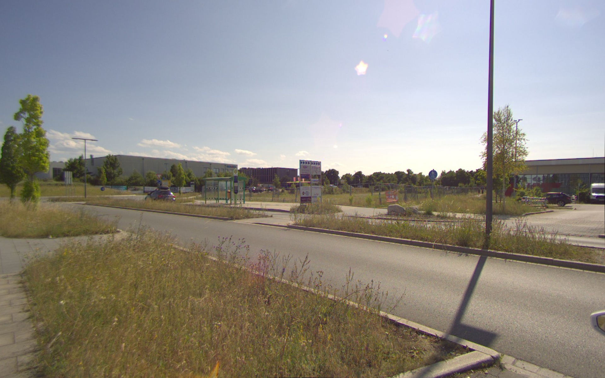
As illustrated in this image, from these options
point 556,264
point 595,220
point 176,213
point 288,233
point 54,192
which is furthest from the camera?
point 54,192

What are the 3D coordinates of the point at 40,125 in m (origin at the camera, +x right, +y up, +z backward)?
(-13.77, 3.31, -16.16)

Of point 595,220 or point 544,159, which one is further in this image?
point 544,159

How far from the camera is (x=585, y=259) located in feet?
19.9

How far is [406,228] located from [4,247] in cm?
1087

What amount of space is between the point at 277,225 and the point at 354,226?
3.13m

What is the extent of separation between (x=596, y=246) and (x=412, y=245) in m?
4.25

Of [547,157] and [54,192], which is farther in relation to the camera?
[547,157]

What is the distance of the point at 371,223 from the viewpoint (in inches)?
398

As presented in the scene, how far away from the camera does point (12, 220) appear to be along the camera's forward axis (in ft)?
35.4

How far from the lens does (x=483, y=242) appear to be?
7.40m

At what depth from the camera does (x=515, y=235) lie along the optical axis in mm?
7815

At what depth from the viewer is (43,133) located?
1622 cm

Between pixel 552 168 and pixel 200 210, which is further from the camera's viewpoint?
pixel 552 168

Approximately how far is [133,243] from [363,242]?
18.4ft

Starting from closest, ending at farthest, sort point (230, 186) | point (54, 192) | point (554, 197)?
point (230, 186), point (554, 197), point (54, 192)

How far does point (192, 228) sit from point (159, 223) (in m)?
2.34

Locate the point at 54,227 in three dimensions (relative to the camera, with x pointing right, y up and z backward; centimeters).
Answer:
(-828, -115, -1025)

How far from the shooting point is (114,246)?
7146 mm

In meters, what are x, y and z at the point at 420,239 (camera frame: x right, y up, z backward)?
(3.03, -1.21, -8.11)

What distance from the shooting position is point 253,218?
1432 cm

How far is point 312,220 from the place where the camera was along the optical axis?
11.6 m

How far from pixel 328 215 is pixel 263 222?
9.26ft
